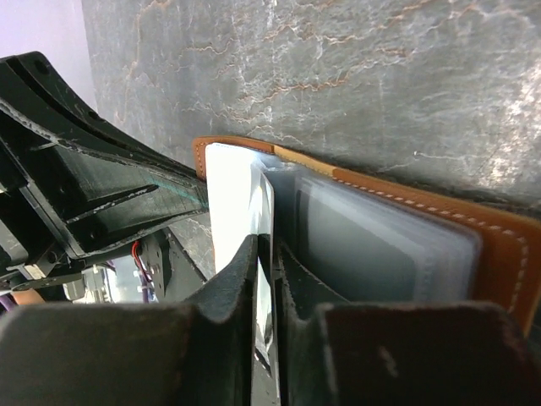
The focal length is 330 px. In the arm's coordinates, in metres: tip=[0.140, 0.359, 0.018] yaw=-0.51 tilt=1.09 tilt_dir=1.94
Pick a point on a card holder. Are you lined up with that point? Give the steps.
Card holder: at (508, 277)
Where the gripper would land, going straight down: (281, 238)
Offset right in the picture ≈ 0.092 m
Offset up in the picture ≈ 0.024 m (measured in the arm's xy plane; from this camera angle, the point appears below the landing spot)
Picture right, in the arm's axes = (cos(yaw), sin(yaw)) = (cos(-0.51), sin(-0.51)) = (0.873, -0.488)
Picture up, in the arm's axes = (-sin(yaw), cos(yaw)) = (0.488, 0.873)
Move = offset right × picture right + offset up × picture up = 0.092 × (0.873, -0.488) + 0.024 × (0.488, 0.873) = (0.092, -0.024) m
Target = tip + move = (0.140, 0.359) + (0.092, -0.024) = (0.232, 0.335) m
Distance to move = √(0.092² + (-0.024)²) = 0.095 m
Lined up (within 0.02 m)? 0.095 ≥ 0.02, so no
